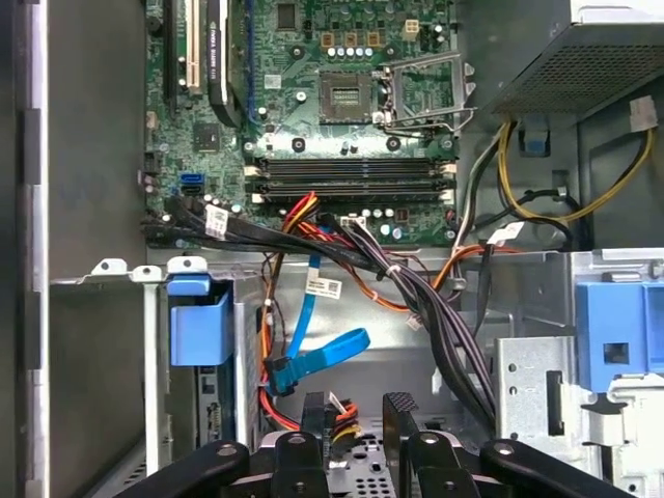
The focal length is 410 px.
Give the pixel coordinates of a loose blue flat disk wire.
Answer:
[312, 357]

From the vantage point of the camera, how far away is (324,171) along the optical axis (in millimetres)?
314

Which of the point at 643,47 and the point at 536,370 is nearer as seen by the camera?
the point at 536,370

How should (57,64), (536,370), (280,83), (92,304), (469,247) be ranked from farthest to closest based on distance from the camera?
(280,83) → (469,247) → (92,304) → (57,64) → (536,370)

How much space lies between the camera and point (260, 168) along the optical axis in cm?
30.6

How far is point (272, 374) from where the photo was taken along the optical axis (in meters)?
0.232

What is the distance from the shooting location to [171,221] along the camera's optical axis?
30.9 centimetres

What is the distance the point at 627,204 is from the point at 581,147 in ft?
0.251

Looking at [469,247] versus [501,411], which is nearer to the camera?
[501,411]

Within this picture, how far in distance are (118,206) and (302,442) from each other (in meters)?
0.223

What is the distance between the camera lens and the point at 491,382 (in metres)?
0.219

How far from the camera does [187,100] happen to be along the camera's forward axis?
1.046 ft

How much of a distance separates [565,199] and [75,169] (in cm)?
35.0

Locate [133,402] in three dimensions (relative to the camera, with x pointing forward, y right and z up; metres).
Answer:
(0.293, -0.141, -0.106)

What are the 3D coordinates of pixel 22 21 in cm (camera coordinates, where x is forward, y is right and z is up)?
(16.8, -12.7, 9.6)

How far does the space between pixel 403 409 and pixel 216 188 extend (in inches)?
9.29

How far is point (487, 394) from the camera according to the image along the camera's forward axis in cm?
21.5

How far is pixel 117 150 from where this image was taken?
27.1 centimetres
